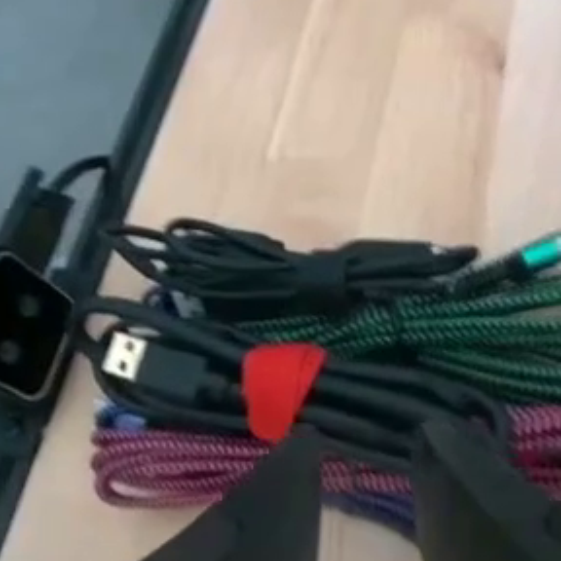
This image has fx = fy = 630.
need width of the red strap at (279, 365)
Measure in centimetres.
The red strap at (279, 365) is approximately 1.8cm in width.
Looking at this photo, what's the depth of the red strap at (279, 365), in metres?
Seen from the camera, the red strap at (279, 365) lies at a depth of 0.163m.
